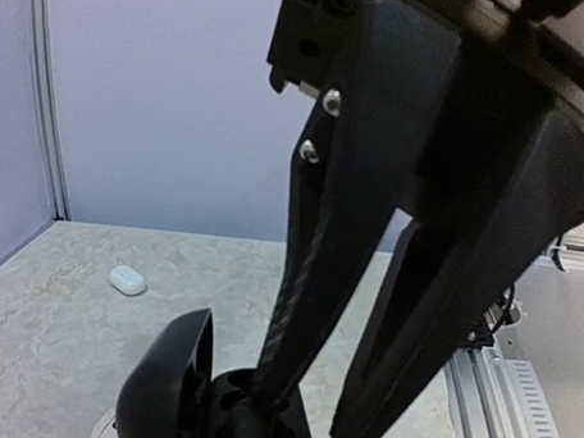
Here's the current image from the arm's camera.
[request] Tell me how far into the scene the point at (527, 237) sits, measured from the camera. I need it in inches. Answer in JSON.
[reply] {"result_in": 2.9}
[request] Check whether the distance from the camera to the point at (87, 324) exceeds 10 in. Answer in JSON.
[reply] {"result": true}
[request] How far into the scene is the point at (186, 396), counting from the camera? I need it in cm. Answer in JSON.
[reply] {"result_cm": 7.1}
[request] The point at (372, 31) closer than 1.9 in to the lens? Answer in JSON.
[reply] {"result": false}
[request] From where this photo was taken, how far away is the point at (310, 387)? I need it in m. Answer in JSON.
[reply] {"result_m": 0.450}
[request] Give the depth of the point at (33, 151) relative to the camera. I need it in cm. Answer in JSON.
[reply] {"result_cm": 76.4}
